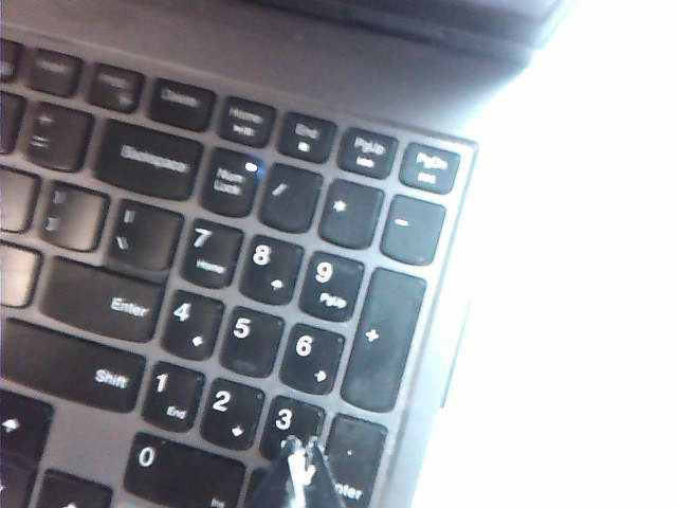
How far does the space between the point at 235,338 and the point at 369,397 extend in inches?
1.43

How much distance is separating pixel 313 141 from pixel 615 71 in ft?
0.288

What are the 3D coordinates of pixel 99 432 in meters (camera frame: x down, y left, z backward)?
(0.046, 0.062, -0.123)

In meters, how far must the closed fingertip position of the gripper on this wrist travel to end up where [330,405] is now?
0.023

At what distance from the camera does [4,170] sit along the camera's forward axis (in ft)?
0.407

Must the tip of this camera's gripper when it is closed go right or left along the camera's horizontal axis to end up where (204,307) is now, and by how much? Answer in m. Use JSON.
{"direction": "left", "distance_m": 0.026}

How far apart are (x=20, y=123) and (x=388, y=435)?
12.2 cm

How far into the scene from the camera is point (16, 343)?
124mm

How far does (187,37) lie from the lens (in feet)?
0.399

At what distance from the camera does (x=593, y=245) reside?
0.135 metres

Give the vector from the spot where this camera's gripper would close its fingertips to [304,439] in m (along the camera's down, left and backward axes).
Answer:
(0.009, 0.001, -0.023)

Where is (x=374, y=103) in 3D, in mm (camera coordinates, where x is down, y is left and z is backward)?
(-37, -7, -118)

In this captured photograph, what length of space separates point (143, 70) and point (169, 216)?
1.48 inches

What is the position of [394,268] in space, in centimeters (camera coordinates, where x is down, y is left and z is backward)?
(0.4, -1.2, -11.8)

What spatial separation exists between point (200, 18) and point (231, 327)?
7.8 cm

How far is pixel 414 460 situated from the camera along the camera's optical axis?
0.117 meters

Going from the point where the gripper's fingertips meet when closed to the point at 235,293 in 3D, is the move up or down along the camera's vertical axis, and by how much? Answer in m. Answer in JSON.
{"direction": "up", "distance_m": 0.027}

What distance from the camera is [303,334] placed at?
0.119 m

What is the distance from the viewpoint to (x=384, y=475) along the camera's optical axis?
0.385 ft

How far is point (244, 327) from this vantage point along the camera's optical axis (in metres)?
0.120

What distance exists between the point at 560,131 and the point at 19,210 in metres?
0.146

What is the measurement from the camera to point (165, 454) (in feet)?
0.398
